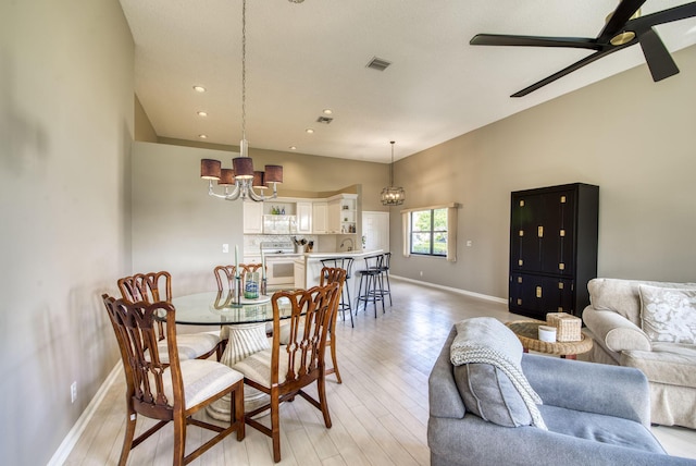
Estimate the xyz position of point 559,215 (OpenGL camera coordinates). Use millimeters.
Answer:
(3121, 265, -4492)

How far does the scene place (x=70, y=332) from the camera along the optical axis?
83.0 inches

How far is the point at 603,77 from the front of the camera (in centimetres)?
441

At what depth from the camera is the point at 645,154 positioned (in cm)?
407

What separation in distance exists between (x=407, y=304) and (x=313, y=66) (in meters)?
4.34

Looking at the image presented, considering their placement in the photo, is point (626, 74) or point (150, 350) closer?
point (150, 350)

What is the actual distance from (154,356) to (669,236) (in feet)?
18.2

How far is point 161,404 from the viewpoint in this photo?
161cm

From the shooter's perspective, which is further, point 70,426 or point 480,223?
point 480,223

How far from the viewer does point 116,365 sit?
121 inches

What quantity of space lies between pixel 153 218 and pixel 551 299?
579 cm

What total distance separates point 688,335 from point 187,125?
7747 mm

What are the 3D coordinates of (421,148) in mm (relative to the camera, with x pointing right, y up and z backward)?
(1942, 2230, -8055)

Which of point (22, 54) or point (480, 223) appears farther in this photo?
point (480, 223)

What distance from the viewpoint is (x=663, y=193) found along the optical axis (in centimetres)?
389

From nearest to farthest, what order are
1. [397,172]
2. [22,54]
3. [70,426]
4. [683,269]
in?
[22,54] < [70,426] < [683,269] < [397,172]

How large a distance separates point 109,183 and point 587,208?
593 centimetres

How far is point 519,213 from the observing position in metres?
5.14

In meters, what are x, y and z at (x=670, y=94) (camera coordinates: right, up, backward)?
(4.06, 1.75, -3.84)

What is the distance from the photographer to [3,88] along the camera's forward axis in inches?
55.3

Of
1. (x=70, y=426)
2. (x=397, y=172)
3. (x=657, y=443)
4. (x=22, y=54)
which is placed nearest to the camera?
(x=657, y=443)

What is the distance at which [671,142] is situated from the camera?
384 cm

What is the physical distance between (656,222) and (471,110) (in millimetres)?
3148
